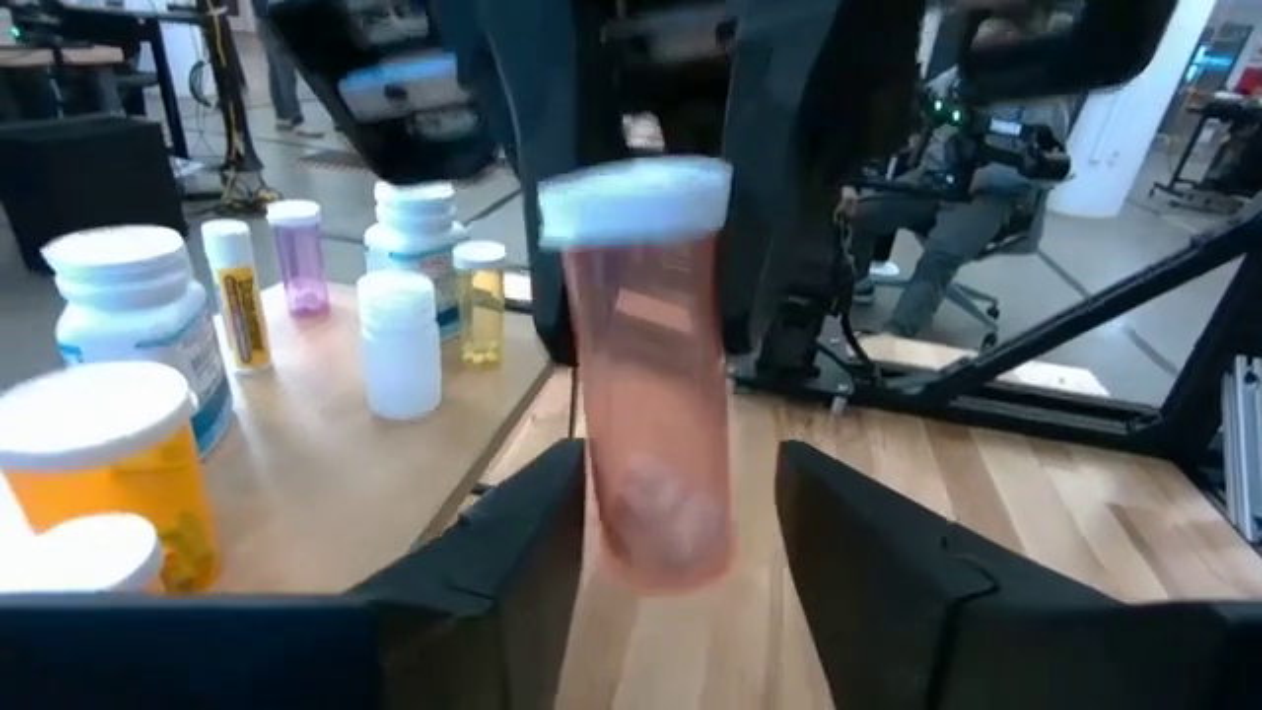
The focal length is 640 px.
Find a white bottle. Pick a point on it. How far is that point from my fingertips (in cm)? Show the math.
Where the fingertips would meet: pixel (694, 471), depth ≈ 11.0 cm
White bottle: pixel (415, 235), depth ≈ 32.1 cm
Forward = object depth − fingertip depth = 32.1 − 11.0 = 21.1 cm
Right of the fingertips ≈ -12.1 cm
Down from the fingertips ≈ -8.2 cm
Distance = √(forward² + right² + down²) = √(21.1² + (-12.1)² + (-8.2)²) = 25.7 cm
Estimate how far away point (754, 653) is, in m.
0.367
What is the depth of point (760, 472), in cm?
52.3
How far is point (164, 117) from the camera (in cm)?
371.1
